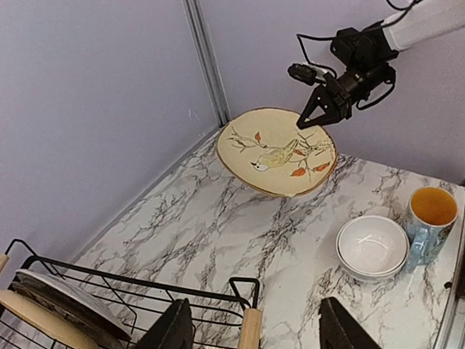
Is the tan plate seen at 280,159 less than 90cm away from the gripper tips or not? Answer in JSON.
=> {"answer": true}
